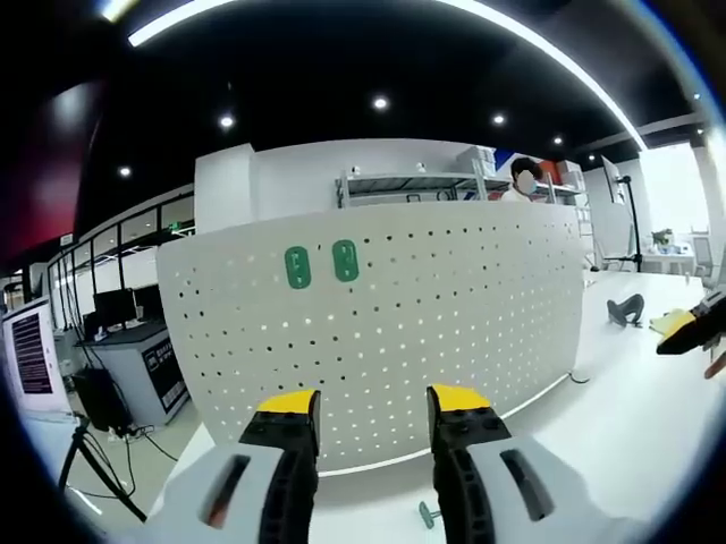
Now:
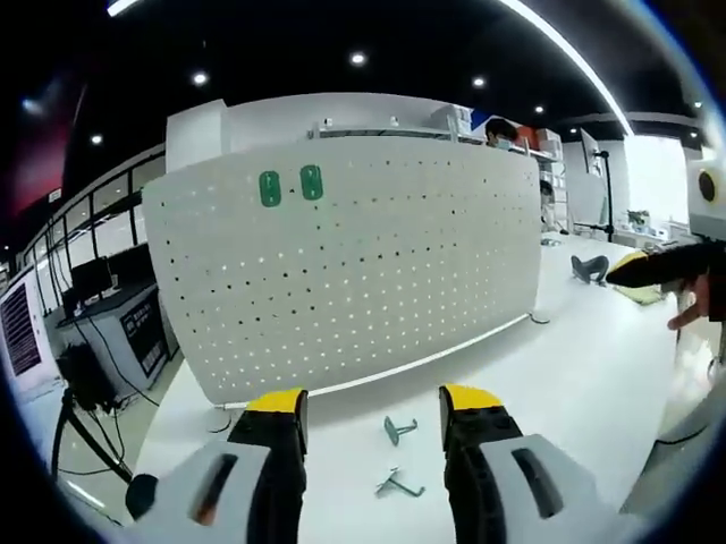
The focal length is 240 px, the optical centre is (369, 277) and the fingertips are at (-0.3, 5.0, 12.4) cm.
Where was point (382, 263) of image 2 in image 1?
[421, 331]
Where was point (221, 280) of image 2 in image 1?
[242, 343]
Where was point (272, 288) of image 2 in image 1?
[299, 355]
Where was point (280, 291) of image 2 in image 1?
[308, 359]
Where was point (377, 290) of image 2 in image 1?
[416, 359]
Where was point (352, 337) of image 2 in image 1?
[387, 408]
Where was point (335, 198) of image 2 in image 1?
[369, 275]
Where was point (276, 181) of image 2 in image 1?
[304, 259]
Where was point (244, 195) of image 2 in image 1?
[268, 273]
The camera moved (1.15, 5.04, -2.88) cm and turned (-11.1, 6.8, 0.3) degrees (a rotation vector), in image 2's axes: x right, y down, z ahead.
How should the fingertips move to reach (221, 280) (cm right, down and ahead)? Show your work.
Match in image 1: (242, 343)
Lens distortion: too large to triangulate
Depth ≈ 26.7 cm
Right of the camera ≈ -18.9 cm
Down from the camera ≈ 0.4 cm
From the fingertips = (right, down, depth) - fingertips = (-18.9, 0.4, 26.7) - (-0.3, 5.0, 12.4) = (-18.6, -4.6, 14.3) cm
Between the fingers? no
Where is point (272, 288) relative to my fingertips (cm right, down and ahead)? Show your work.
Match in image 1: (299, 355)
Lens distortion: too large to triangulate
Depth ≈ 29.2 cm
Right of the camera ≈ -12.4 cm
Down from the camera ≈ 1.4 cm
From the fingertips = (right, down, depth) - fingertips = (-12.4, 1.4, 29.2) - (-0.3, 5.0, 12.4) = (-12.1, -3.6, 16.8) cm
Between the fingers? no
